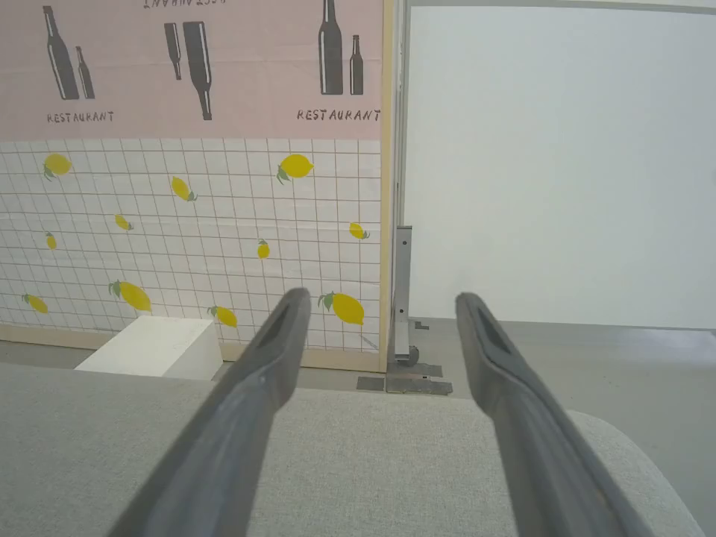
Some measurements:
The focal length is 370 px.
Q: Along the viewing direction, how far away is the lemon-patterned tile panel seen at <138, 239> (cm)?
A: 96.4
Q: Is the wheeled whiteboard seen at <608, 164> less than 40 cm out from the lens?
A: no
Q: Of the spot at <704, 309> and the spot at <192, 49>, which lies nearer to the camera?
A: spot at <192, 49>
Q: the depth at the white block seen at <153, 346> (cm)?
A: 93.8
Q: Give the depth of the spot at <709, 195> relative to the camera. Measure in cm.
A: 88.4
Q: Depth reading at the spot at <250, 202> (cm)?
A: 88.0
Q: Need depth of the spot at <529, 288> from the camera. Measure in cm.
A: 105.7
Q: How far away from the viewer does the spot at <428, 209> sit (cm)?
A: 100.2
